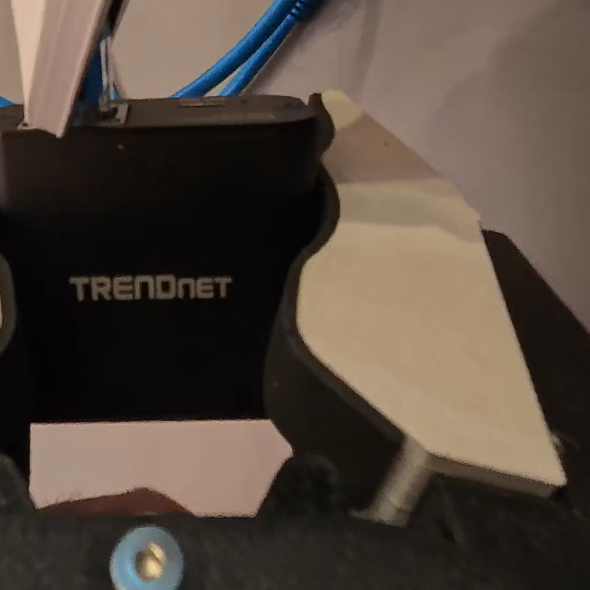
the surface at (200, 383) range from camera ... 10.4 cm
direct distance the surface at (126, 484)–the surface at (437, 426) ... 28.1 cm
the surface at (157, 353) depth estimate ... 10.0 cm
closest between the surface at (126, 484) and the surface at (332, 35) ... The surface at (332, 35)
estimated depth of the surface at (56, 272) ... 9.0 cm
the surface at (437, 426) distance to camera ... 7.3 cm
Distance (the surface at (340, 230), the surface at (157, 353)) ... 3.5 cm
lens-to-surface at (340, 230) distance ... 9.2 cm
